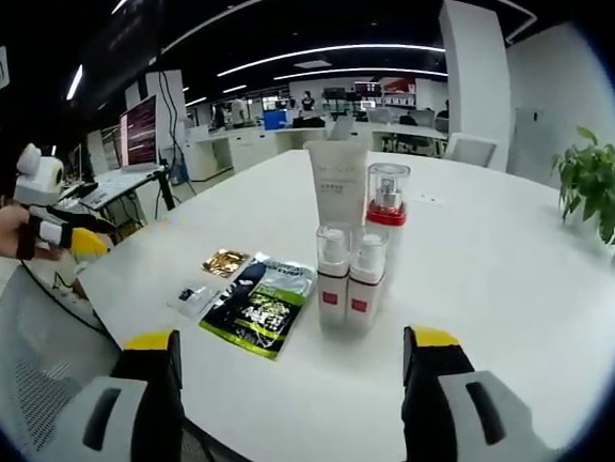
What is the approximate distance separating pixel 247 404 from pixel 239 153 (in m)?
3.10

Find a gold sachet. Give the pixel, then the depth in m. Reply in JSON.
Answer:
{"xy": [225, 261], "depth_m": 0.369}

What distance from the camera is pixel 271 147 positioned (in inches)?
104.53

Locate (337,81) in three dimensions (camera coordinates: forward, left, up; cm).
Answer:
(492.6, -85.7, 387.3)

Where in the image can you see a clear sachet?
(194, 295)

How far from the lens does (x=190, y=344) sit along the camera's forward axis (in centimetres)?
22.2

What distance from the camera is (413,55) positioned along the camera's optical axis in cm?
378.8

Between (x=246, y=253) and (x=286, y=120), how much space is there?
2778 millimetres

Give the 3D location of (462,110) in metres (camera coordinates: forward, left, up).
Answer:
(1.866, -1.820, 1.370)

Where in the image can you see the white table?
(508, 285)

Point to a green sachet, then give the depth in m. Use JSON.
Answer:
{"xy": [259, 307], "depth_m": 0.271}

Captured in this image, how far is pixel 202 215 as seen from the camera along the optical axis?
549mm

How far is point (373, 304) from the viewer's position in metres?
0.20

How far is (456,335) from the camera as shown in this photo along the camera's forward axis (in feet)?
0.67

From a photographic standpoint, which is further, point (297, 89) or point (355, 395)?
point (297, 89)

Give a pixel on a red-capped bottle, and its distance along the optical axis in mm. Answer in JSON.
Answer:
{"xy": [387, 204], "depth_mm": 198}

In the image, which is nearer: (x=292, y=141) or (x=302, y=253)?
(x=302, y=253)

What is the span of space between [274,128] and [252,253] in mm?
2714

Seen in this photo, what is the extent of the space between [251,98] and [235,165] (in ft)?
11.03

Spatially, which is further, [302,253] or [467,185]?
[467,185]

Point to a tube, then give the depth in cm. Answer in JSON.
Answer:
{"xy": [336, 186], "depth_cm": 22.0}

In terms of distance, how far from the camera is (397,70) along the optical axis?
4329 millimetres

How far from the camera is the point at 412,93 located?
4610 mm
